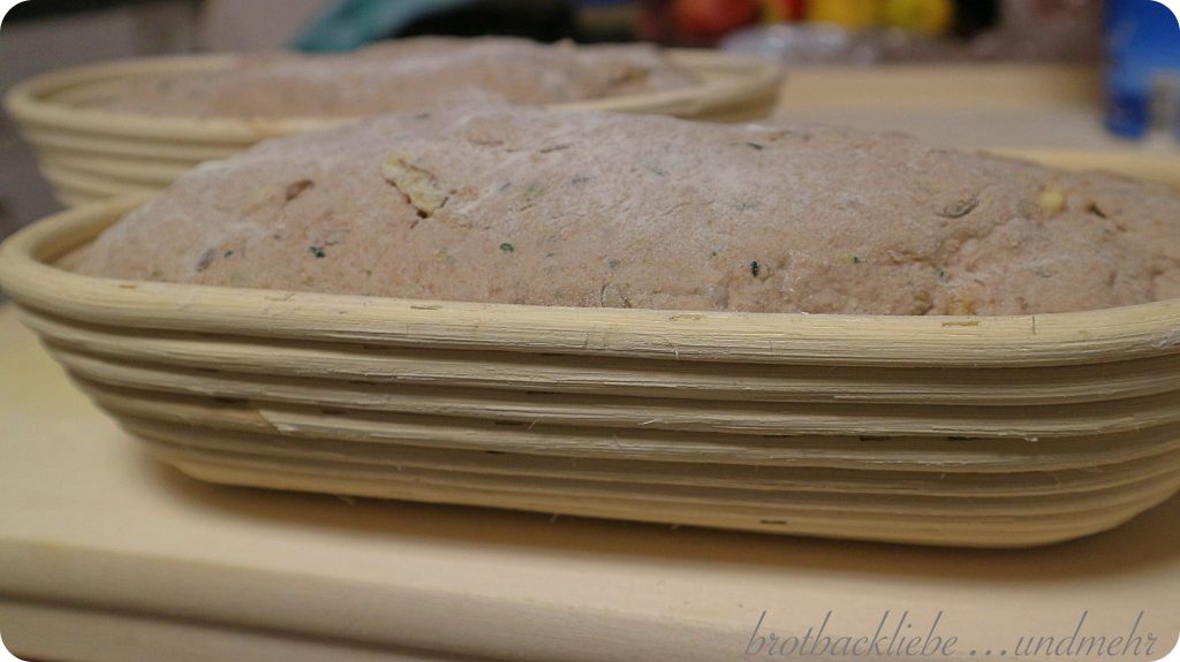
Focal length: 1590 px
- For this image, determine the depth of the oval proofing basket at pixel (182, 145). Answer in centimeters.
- I'd estimate 55.7 centimeters.
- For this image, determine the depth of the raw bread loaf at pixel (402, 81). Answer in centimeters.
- I'd estimate 59.2 centimeters.
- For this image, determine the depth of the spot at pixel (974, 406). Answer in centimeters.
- I'd estimate 38.8 centimeters.
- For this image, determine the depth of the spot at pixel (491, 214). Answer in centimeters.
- I'd estimate 43.5 centimeters.
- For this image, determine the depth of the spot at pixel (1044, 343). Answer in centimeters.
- I'd estimate 37.9 centimeters.
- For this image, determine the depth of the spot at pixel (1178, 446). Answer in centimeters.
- I'd estimate 39.8 centimeters.
